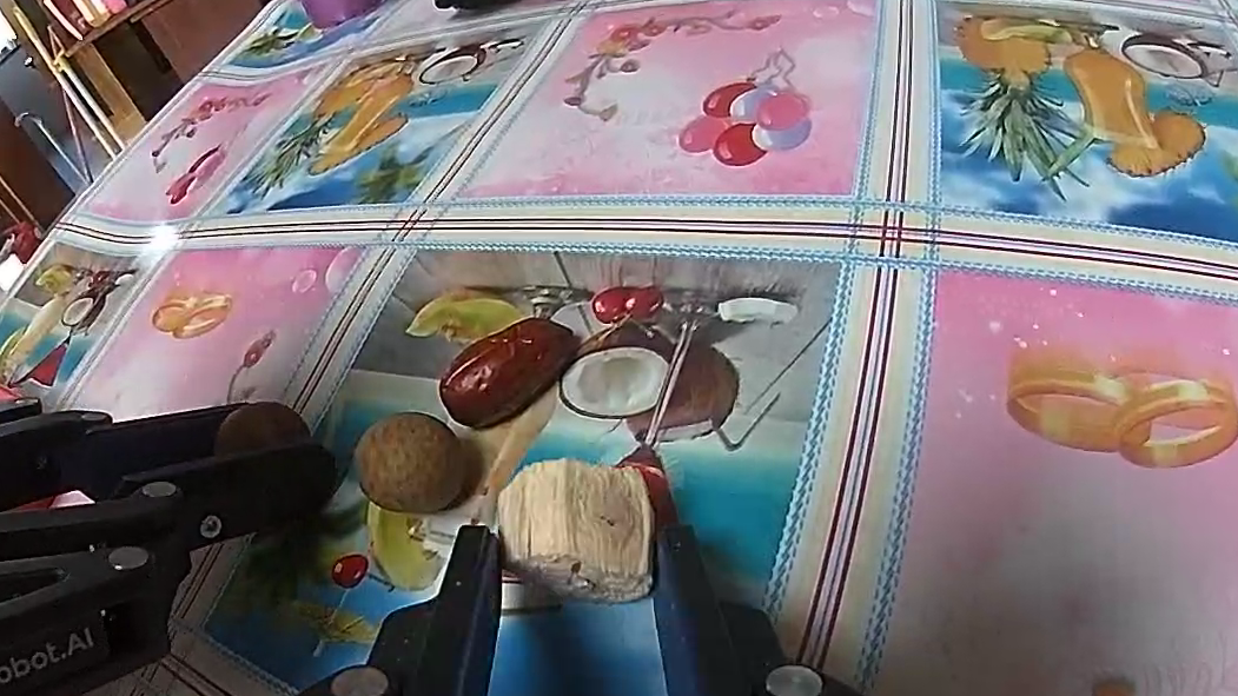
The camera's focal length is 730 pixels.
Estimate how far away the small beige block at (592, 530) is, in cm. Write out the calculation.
Actual span ≈ 2.5 cm
Opposite edges: (497, 527), (651, 533)
Span in pixels = √((651 − 497)² + (533 − 527)²) = 154 px
Depth = focal length × actual span ÷ span in pixels = 730 × 2.5 ÷ 154 = 11.9 cm
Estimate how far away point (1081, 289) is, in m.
0.13
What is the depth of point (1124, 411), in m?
0.11
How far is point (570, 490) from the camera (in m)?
0.12
